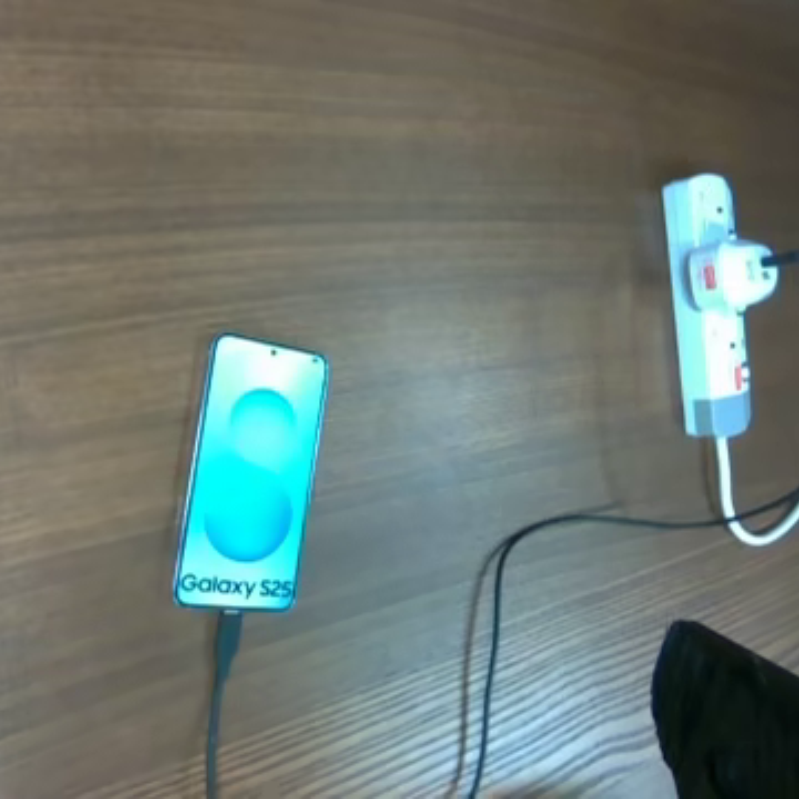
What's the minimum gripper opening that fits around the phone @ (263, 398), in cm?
7.0 centimeters.
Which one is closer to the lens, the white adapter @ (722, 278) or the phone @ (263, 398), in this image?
The phone.
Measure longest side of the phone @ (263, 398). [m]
0.143 meters.
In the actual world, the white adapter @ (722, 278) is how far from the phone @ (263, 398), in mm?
358 millimeters.
